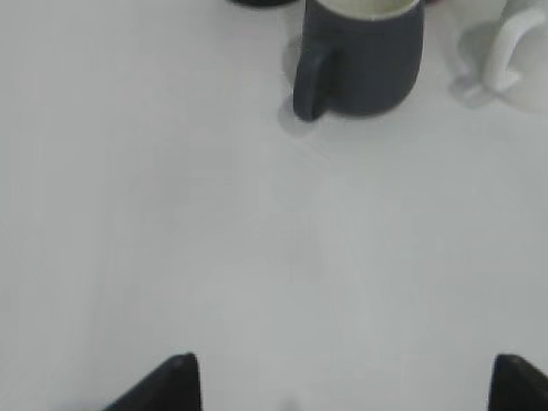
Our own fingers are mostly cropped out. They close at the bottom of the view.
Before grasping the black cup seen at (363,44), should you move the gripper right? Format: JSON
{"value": true}
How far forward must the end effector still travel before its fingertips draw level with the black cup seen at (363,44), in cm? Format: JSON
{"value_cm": 26.1}
